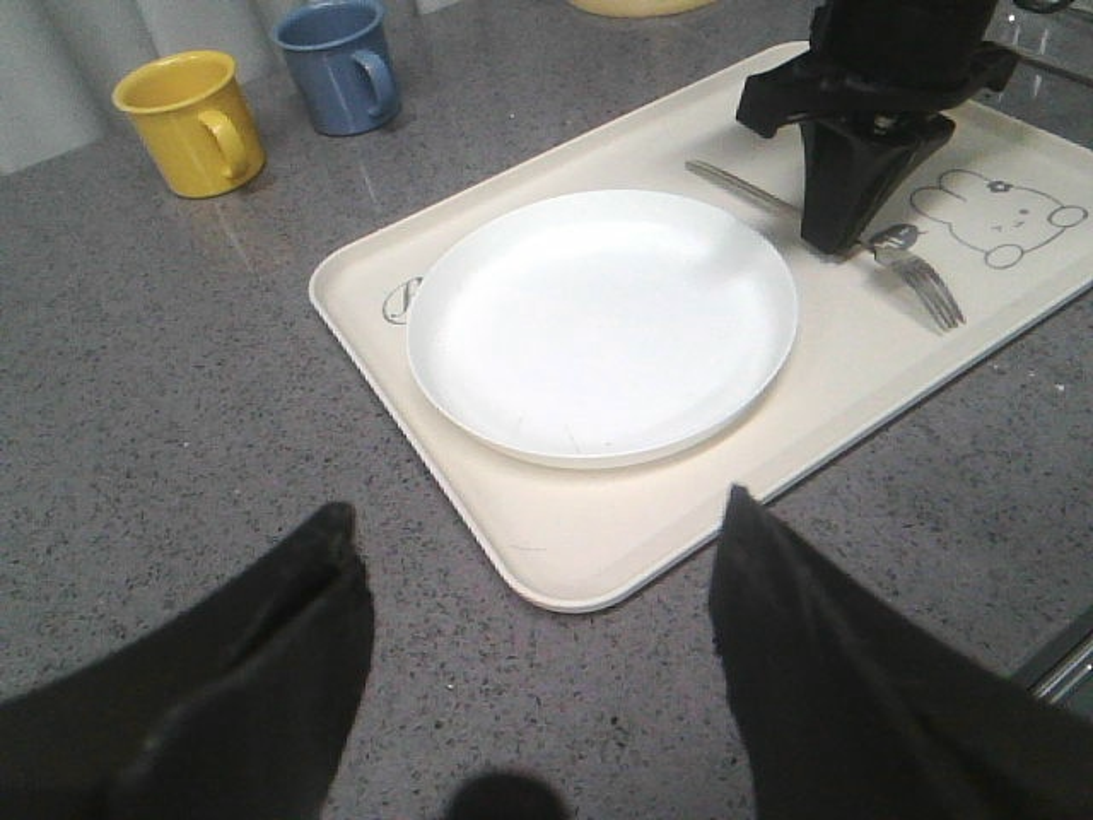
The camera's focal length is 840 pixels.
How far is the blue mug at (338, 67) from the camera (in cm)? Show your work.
Physical size ≈ 6.6 cm
Edge pixels: (293, 76), (390, 58)
Size in the image = √((390 − 293)² + (76 − 58)²) = 99 px
Depth = focal length × physical size / size in the image = 840 × 6.6 / 99 = 56.0 cm
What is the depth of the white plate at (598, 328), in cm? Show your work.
Physical size ≈ 17.9 cm
Edge pixels: (409, 340), (796, 318)
Size in the image = √((796 − 409)² + (340 − 318)²) = 388 px
Depth = focal length × physical size / size in the image = 840 × 17.9 / 388 = 38.8 cm
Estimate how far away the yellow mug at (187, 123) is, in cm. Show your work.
Physical size ≈ 9.2 cm
Edge pixels: (165, 57), (211, 195)
Size in the image = √((211 − 165)² + (195 − 57)²) = 145 px
Depth = focal length × physical size / size in the image = 840 × 9.2 / 145 = 53.3 cm
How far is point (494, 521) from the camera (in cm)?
34.0
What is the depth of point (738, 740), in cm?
26.9
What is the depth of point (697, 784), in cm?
26.4
